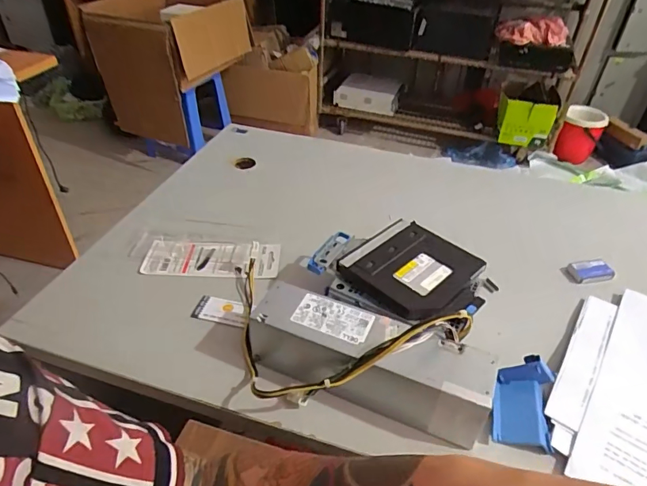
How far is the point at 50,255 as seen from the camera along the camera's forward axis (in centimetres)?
198.4

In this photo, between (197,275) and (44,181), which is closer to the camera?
(197,275)

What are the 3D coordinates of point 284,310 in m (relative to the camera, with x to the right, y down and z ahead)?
(-0.040, 0.070, 0.466)

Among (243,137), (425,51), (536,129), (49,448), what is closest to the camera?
(49,448)

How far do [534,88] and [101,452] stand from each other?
2706 mm

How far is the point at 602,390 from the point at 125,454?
1.500 feet

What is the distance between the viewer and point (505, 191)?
0.873 meters

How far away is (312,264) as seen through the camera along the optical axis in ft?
1.800

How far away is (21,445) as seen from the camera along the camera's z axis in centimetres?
25.0

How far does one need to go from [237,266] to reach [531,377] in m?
0.391

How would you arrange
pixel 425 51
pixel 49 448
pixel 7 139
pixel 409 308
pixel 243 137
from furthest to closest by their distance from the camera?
1. pixel 425 51
2. pixel 7 139
3. pixel 243 137
4. pixel 409 308
5. pixel 49 448

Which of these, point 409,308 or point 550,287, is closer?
point 409,308

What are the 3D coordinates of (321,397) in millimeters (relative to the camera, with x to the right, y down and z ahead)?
(-2, 160, 465)

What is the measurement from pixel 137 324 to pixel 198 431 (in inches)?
6.97

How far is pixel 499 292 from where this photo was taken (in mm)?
605

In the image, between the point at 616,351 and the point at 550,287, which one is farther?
the point at 550,287

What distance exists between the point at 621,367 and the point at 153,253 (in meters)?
0.603

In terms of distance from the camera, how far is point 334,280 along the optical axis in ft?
1.763

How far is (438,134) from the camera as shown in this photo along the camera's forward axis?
2713 millimetres

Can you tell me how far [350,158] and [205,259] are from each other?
384mm

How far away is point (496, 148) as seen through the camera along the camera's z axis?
100.31 inches

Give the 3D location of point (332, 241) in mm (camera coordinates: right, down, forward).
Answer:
(12, -2, 581)

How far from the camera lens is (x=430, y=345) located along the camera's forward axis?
0.445m
